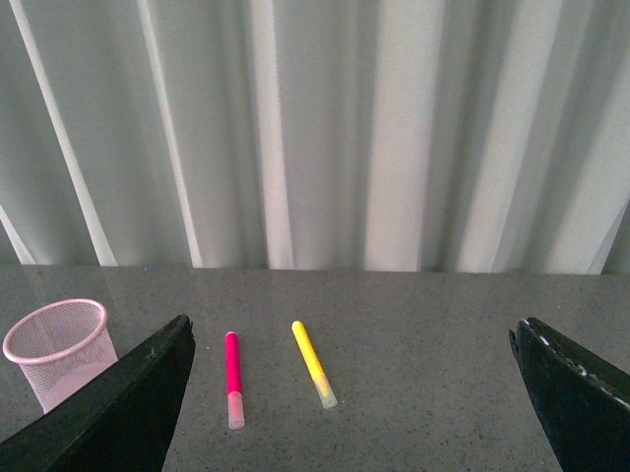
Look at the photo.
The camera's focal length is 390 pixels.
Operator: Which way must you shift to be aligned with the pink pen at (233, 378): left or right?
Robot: left
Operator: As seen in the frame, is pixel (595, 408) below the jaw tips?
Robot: yes
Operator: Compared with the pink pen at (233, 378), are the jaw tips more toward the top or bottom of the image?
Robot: top
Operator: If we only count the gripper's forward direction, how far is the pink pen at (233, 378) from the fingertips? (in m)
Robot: approx. 0.23 m
